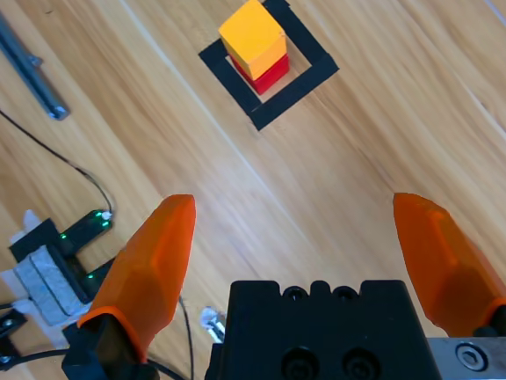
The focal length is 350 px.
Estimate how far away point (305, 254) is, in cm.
34.4
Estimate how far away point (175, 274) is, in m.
0.115
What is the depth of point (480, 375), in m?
0.072
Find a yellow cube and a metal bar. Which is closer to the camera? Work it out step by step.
Yellow cube: pixel (252, 36), depth ≈ 25.9 cm
Metal bar: pixel (24, 62), depth ≈ 34.7 cm
Depths: 25.9 < 34.7
Closer to the camera: yellow cube
